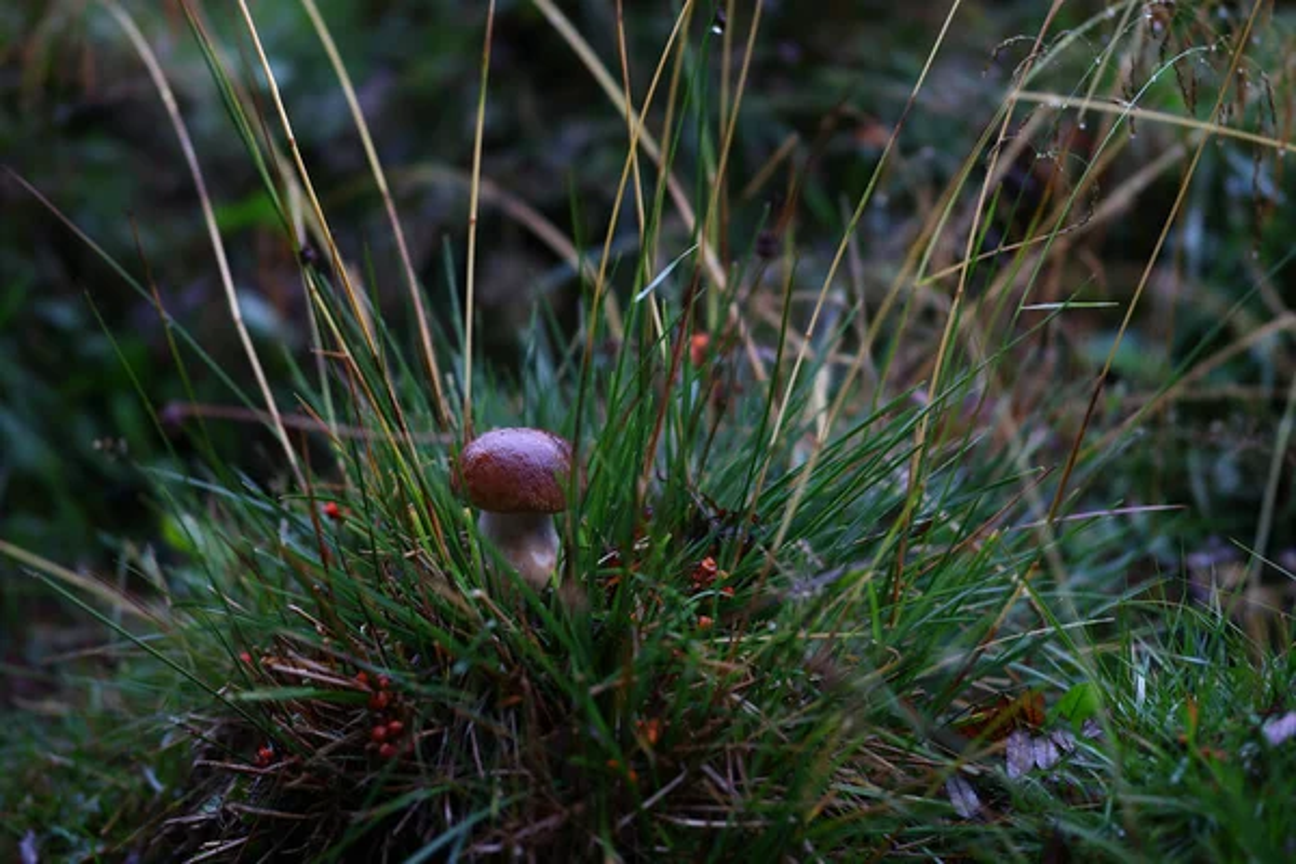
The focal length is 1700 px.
Prompt: How wide does the hand have to open to take the mushroom stem?
Response: The physical width of the mushroom stem comes out to 2.8 cm.

Prompt: Taking depth into account, what's the distance between the mushroom stem at (x=523, y=543) and the mushroom at (x=519, y=495)?
Response: A straight line from the mushroom stem at (x=523, y=543) to the mushroom at (x=519, y=495) would be 3.6 cm long.

